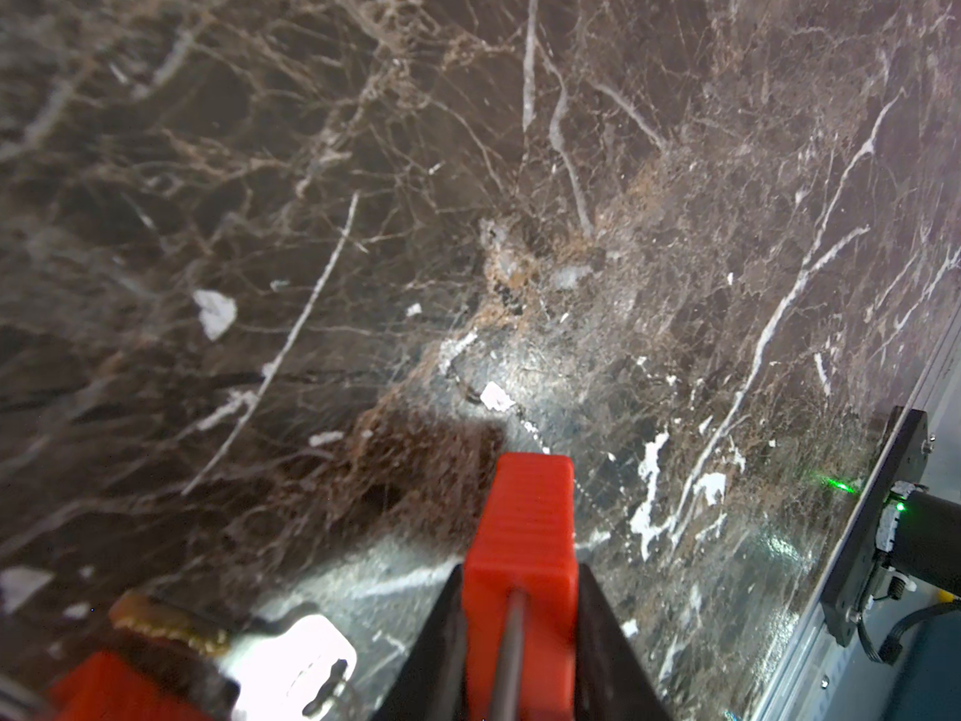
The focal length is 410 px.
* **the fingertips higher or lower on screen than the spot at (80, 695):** Higher
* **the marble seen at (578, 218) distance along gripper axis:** 6.9 centimeters
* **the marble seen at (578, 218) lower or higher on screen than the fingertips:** Higher
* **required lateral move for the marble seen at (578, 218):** Right
